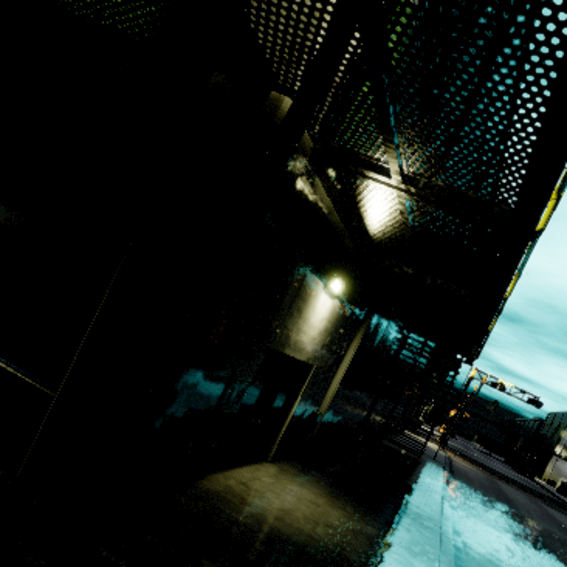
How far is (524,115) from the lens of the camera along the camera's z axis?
13.0 ft

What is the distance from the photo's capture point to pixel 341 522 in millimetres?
8629

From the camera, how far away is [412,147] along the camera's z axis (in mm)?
5377

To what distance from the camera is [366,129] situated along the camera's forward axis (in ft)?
18.2

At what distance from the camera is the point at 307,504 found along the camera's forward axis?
8.89 metres

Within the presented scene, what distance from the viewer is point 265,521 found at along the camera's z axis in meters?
7.18

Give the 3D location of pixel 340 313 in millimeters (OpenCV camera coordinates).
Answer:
(1287, 698, 10939)

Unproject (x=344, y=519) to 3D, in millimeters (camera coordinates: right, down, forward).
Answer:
(1174, 4548, 8900)

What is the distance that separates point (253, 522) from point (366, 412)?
13633 millimetres

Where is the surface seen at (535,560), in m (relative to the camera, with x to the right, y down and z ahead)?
(8.17, 8.93, 14.06)

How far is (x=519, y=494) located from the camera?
35.5m

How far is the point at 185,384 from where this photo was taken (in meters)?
5.85

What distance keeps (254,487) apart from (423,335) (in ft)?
33.6

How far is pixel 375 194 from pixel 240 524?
5028mm

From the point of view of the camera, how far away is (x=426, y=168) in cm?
562
